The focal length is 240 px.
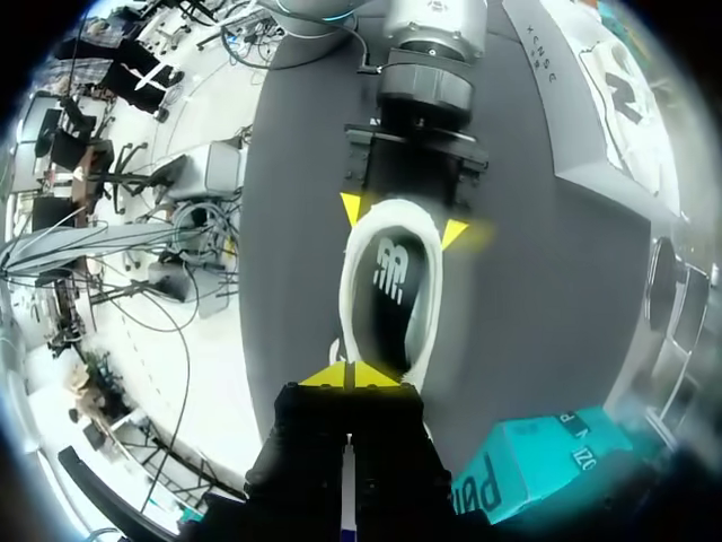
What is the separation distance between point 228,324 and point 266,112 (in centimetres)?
129.9

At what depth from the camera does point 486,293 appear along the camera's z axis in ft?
0.793

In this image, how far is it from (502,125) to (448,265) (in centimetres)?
18.9

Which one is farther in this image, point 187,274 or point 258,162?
point 187,274

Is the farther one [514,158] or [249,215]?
[249,215]

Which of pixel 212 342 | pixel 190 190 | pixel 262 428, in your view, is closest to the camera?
pixel 262 428

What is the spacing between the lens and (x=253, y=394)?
333 millimetres

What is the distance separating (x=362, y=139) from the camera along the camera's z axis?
19.3 cm

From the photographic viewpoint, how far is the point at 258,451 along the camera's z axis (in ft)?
4.850

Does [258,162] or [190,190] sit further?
[190,190]

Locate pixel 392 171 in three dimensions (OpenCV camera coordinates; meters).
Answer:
(0.041, -0.111, 0.239)

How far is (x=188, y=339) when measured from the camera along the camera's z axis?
1380mm

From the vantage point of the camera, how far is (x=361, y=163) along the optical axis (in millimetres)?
205

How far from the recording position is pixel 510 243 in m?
0.227

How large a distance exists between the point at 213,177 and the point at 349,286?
927mm

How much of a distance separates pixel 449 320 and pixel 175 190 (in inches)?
44.63

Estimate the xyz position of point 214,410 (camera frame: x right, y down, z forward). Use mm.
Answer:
(-1142, 1126, 1480)

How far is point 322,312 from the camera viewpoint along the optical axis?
0.281 m

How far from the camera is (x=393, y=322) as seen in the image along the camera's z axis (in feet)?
0.746

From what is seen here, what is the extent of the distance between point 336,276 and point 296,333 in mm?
95

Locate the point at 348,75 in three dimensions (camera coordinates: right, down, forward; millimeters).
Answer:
(-7, -251, 224)

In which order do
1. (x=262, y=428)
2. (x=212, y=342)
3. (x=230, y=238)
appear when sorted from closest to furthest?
(x=262, y=428) < (x=230, y=238) < (x=212, y=342)

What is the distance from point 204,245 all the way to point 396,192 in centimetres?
106.9
